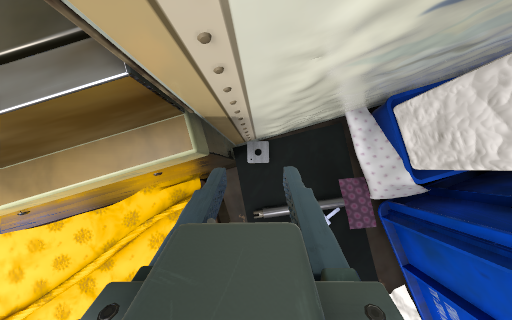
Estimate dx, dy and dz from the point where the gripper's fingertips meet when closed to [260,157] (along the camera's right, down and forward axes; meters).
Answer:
(0.009, -0.018, 0.169)

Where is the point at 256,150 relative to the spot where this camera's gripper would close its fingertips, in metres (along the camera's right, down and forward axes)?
(0.002, -0.030, 0.176)

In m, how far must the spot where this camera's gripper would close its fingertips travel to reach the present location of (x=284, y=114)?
0.089

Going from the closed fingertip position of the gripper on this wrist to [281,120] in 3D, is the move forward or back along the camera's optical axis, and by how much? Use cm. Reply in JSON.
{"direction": "forward", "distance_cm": 7.9}

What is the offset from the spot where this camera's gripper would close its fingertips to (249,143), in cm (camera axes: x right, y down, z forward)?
(-1.0, -4.2, 17.1)

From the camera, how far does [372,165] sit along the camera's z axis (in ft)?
1.036

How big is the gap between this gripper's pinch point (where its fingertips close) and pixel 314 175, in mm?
199

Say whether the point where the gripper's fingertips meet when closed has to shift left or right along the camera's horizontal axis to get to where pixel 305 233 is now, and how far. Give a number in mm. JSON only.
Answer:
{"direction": "right", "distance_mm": 24}

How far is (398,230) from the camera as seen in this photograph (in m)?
0.312

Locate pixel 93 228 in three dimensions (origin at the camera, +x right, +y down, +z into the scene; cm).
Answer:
(-31.4, 13.2, 38.2)

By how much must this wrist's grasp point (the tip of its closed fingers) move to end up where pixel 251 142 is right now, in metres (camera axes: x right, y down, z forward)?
(-0.007, -0.044, 0.171)

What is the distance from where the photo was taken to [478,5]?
105 mm

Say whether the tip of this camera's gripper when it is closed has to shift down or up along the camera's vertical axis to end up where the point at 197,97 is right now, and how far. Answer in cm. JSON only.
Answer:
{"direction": "up", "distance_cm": 5.1}

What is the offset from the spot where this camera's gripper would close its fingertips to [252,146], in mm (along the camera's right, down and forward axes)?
(-5, -37, 170)

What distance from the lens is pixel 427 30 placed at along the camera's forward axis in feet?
0.385

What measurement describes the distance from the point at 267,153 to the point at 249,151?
0.031 metres

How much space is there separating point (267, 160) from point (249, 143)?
42mm

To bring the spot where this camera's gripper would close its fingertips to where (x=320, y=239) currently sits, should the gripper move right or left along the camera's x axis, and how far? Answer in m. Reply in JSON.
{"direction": "right", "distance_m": 0.029}

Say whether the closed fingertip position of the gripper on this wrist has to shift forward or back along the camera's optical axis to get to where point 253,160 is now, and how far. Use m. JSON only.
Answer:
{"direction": "forward", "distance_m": 0.169}

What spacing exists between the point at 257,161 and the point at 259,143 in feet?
0.102
